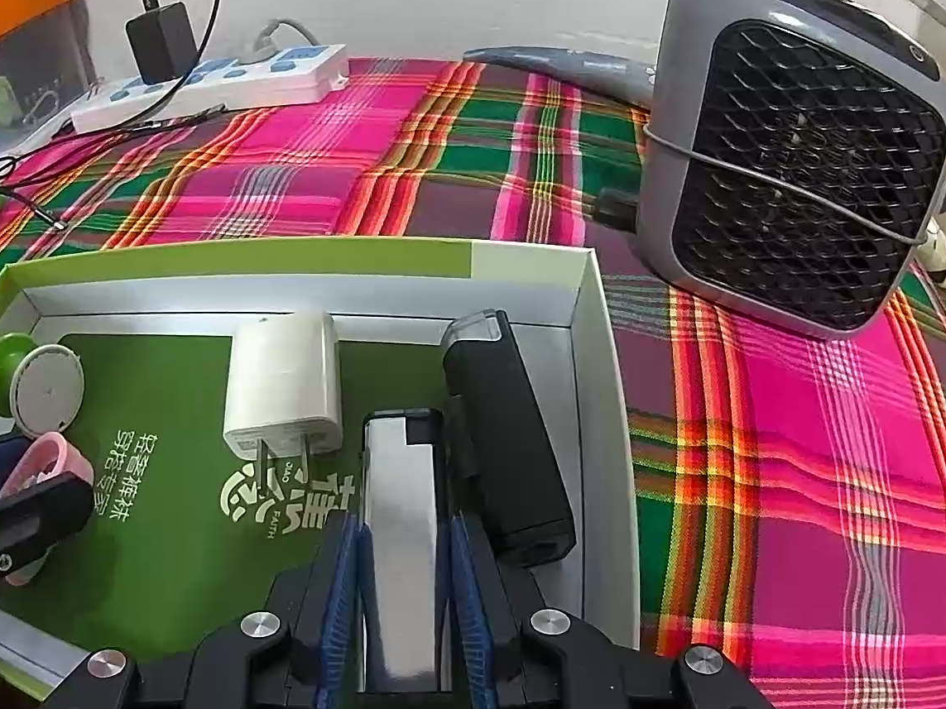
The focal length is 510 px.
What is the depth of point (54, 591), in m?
0.124
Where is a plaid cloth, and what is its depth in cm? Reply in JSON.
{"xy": [826, 514], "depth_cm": 11.8}
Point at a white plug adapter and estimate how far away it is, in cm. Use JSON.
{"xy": [284, 398], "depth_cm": 13.5}
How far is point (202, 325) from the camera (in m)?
0.180
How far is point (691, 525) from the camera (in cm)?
12.4
